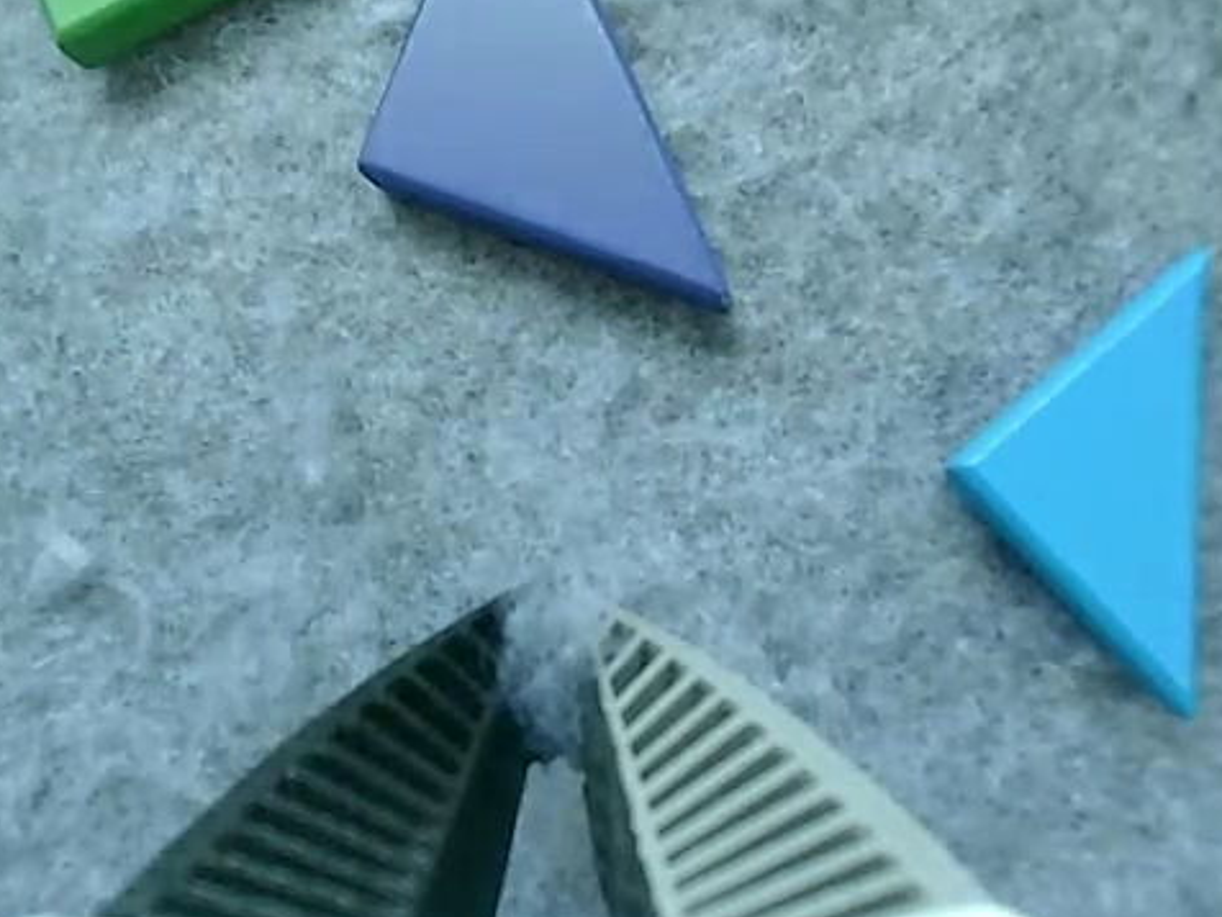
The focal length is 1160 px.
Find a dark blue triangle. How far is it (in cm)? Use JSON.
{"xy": [535, 96], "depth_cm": 13.1}
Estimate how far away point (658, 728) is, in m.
0.104
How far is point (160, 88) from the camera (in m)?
0.149
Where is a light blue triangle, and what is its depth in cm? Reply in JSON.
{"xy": [1110, 479], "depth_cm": 11.7}
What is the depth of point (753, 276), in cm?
13.4
